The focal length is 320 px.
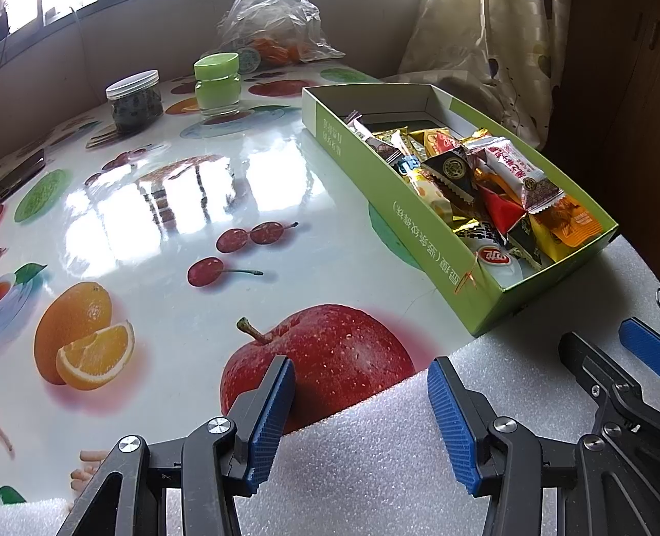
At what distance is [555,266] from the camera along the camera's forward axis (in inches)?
4.93

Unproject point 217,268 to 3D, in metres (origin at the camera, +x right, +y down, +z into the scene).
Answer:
(-0.061, 0.000, 0.162)

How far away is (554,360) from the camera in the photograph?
0.404 ft

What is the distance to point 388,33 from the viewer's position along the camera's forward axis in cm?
59.9

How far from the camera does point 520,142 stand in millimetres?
218

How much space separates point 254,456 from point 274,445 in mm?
16

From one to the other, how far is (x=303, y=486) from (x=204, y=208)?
6.79 inches

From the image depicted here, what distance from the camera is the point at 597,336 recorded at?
131 mm

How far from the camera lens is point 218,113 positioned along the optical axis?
1.023 feet

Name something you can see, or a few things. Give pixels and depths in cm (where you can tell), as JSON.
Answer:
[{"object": "plastic bag", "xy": [274, 17]}, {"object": "table", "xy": [166, 207], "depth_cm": 19.7}]

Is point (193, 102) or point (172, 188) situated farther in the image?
point (193, 102)

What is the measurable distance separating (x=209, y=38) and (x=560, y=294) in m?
0.672

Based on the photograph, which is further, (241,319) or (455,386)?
(241,319)

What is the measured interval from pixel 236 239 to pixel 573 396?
0.199m

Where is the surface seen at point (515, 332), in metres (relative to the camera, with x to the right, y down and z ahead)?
(0.091, 0.031, 0.135)

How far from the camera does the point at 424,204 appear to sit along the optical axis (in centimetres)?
14.6

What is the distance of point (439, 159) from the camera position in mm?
179

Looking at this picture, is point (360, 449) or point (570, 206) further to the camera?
point (570, 206)
